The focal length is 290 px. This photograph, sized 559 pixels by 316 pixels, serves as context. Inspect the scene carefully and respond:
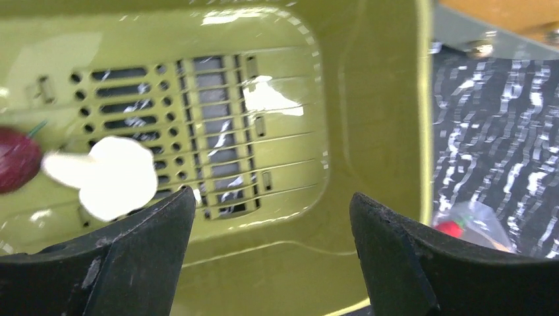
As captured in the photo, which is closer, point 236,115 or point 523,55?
point 236,115

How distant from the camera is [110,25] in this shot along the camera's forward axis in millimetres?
263

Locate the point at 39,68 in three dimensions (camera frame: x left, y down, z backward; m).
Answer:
(0.213, -0.084, -0.255)

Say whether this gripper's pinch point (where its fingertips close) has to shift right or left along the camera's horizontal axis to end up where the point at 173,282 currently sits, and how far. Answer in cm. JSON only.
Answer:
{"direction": "left", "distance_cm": 4.1}

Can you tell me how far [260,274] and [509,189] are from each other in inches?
17.84

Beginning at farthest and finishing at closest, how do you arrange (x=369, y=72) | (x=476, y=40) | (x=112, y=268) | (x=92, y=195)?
(x=476, y=40), (x=92, y=195), (x=369, y=72), (x=112, y=268)

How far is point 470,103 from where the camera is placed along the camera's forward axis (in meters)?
0.411

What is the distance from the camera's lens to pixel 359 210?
130mm

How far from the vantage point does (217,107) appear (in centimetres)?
30.1

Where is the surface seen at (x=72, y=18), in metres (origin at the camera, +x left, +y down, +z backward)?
(0.182, -0.129, -0.253)

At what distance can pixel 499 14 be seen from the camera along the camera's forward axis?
10.20 inches

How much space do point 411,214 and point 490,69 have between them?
33.0 cm

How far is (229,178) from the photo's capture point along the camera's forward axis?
31.9 centimetres

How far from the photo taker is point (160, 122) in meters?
0.291

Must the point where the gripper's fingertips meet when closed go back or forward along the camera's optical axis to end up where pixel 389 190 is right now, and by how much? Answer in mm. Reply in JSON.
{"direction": "forward", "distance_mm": 92}

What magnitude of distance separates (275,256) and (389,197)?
12.3 cm

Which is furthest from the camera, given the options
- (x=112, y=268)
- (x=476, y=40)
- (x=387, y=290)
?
(x=476, y=40)

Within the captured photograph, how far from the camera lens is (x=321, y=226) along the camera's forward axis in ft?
1.021

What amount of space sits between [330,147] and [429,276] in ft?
0.871

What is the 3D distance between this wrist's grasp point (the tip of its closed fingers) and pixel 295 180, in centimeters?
19.1

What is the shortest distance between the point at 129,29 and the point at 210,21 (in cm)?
7.7

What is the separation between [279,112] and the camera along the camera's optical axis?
1.043ft

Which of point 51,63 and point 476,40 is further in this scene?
point 476,40

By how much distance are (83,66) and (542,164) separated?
67.1cm

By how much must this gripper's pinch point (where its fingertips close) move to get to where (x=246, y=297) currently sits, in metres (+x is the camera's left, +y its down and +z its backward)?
(0.021, 0.095, -0.086)

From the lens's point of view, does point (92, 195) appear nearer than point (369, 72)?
No

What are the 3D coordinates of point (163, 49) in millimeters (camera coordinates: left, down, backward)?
(109, -110, -278)
